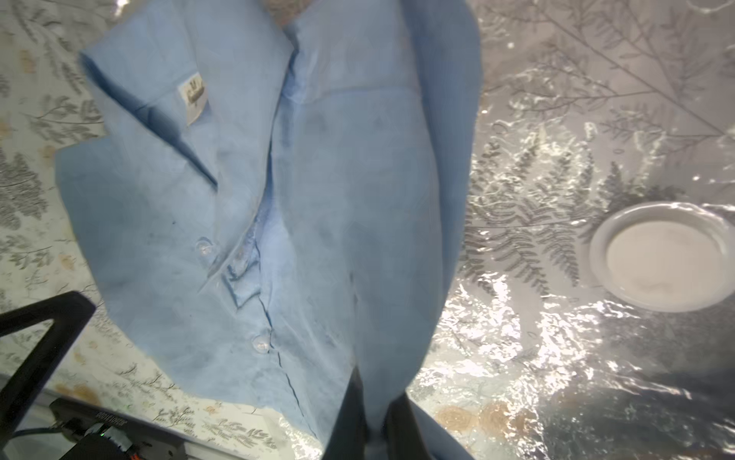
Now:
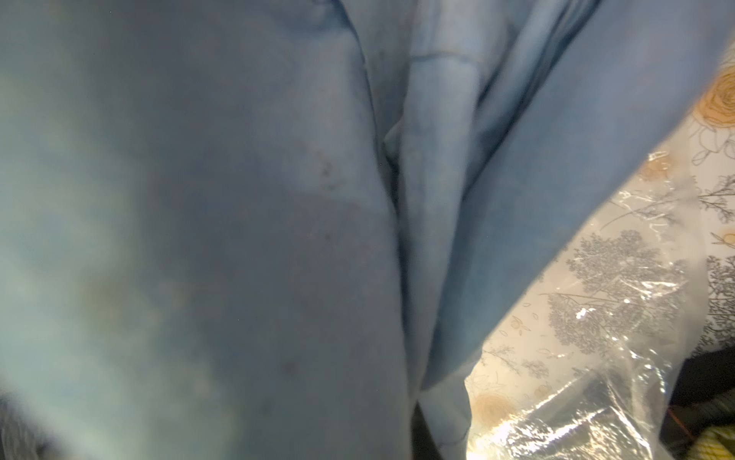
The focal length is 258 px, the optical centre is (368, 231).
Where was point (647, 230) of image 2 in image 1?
out of view
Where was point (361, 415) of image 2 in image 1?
moved
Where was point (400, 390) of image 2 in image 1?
moved
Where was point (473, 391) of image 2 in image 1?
[482, 405]
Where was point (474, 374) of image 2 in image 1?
[486, 387]
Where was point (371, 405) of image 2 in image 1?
moved
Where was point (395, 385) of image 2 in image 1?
moved
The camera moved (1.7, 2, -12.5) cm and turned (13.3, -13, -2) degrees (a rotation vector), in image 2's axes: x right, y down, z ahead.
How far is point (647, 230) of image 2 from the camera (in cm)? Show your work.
In image 1: out of view, so can't triangulate
Estimated depth ≈ 20.2 cm
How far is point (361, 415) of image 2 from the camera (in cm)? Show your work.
In image 1: it moved, so can't triangulate
Estimated depth ≈ 5.6 cm
